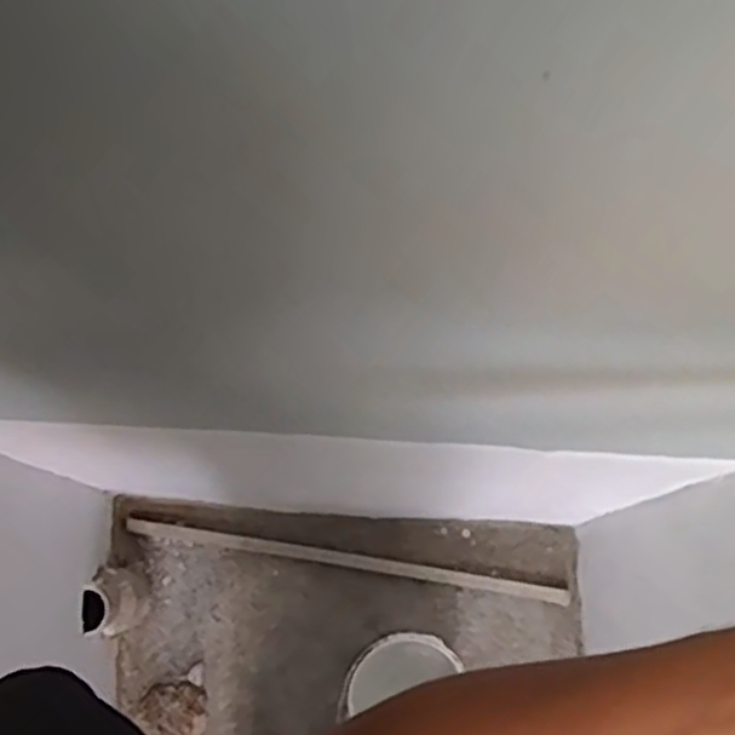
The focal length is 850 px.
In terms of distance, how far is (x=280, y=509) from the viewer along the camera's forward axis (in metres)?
1.46

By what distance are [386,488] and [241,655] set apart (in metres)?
0.39

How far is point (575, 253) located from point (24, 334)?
1.070 ft

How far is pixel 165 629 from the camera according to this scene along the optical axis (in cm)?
146.6

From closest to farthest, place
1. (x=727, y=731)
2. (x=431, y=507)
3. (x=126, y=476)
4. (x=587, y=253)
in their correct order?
(x=727, y=731) → (x=587, y=253) → (x=126, y=476) → (x=431, y=507)

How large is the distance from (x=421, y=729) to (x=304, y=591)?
1.15 meters

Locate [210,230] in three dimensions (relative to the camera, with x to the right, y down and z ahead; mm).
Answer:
(-89, -77, 482)

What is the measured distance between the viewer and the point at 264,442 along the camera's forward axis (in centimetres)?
135.1

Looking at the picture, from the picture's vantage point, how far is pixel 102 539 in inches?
52.68

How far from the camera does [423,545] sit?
4.929 feet

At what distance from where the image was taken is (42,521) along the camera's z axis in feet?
3.64

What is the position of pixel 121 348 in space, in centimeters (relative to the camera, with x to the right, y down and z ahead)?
(-15.7, -1.2, 54.2)

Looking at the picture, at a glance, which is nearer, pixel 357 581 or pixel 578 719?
pixel 578 719

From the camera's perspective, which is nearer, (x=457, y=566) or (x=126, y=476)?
(x=126, y=476)

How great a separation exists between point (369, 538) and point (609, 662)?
1131mm

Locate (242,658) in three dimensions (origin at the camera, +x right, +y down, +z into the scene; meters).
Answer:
(-0.216, 0.504, 1.463)

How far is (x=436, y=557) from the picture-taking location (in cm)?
150.8

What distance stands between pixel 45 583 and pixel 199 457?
1.048ft

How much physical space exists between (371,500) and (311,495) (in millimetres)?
101

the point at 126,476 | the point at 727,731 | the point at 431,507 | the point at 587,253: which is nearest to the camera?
the point at 727,731

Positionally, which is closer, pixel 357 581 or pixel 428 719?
pixel 428 719

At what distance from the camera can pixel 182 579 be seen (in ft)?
4.87

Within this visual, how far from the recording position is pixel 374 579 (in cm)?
148.7
